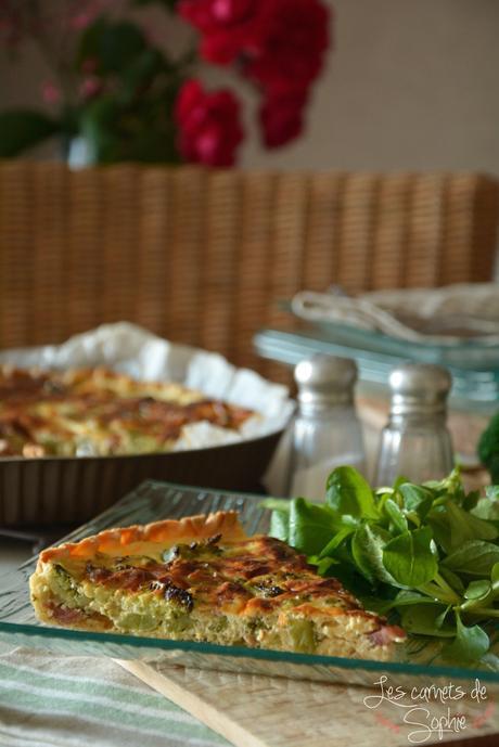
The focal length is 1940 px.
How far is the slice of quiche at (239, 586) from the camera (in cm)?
100.6
